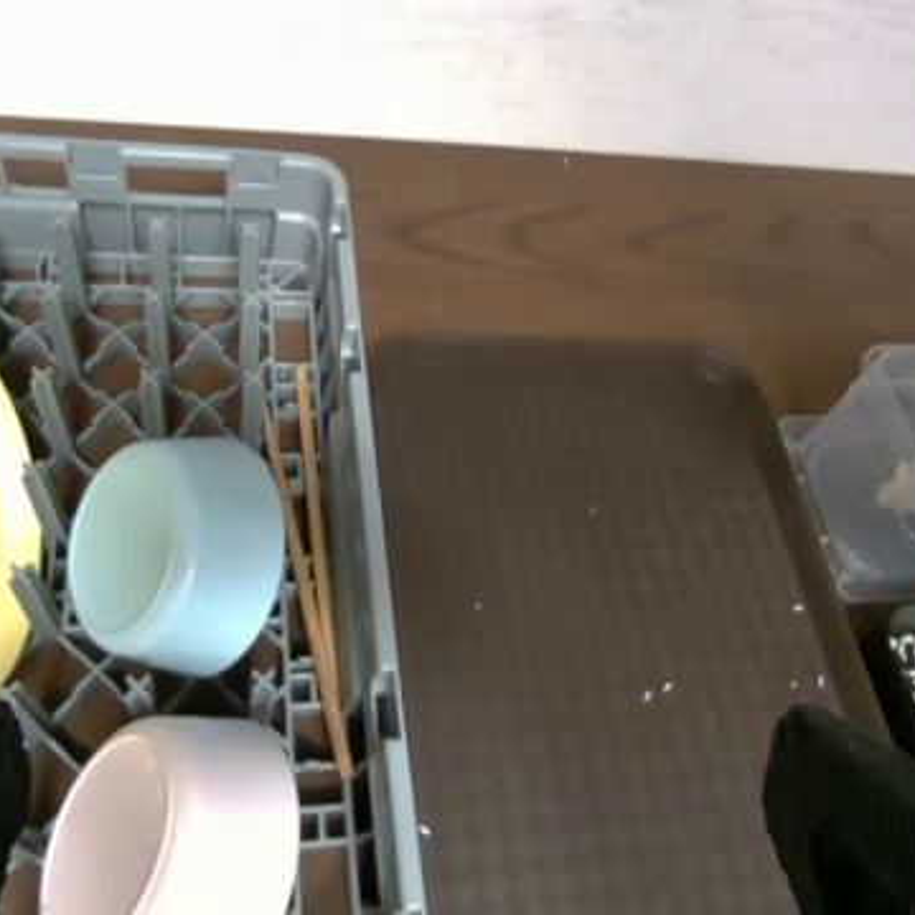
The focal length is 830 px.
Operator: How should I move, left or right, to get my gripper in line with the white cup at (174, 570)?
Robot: left
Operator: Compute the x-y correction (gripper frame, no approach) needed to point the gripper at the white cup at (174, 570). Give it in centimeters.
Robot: left by 9.2 and down by 12.8
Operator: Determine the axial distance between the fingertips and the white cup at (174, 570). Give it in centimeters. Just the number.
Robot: 22.7
